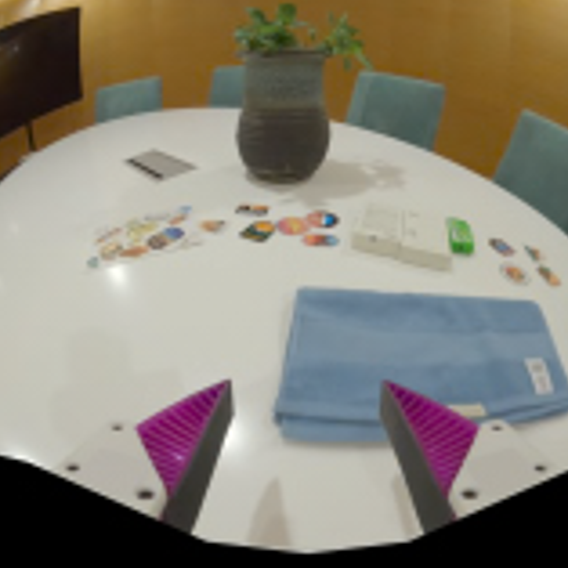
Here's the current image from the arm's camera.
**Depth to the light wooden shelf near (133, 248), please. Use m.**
light wooden shelf not found

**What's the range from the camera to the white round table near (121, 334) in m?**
about 0.349 metres

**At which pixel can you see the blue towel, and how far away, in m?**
(421, 359), 0.299 metres

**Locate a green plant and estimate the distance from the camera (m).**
(280, 30), 0.444 metres

